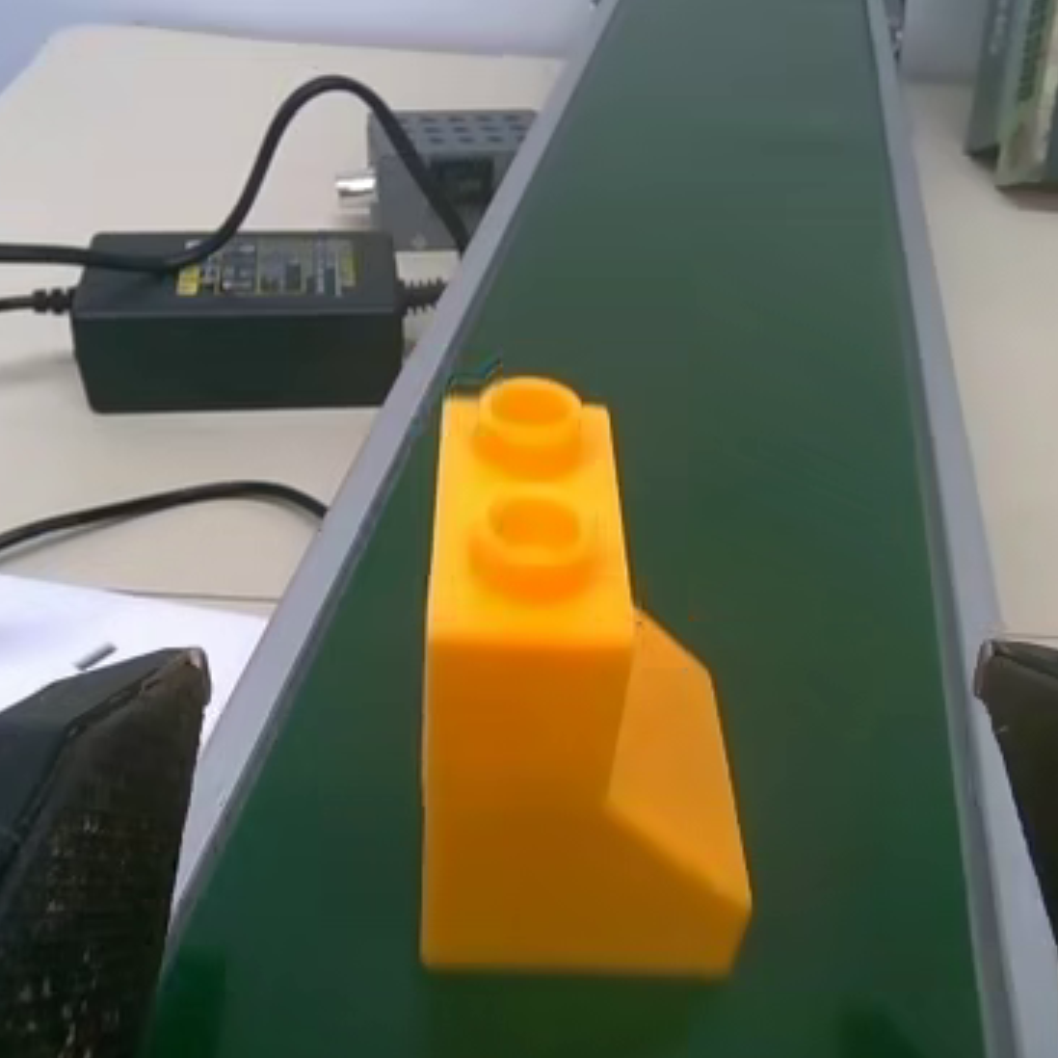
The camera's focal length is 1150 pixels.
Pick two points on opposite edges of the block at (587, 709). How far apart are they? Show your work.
Real size ≈ 5.6 cm
Edge pixels: (584, 974), (592, 407)
Size in pixels = √((592 - 584)² + (974 - 407)²) = 567 px
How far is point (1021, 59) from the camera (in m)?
0.44
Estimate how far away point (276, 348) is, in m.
0.31
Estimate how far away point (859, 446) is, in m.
0.19
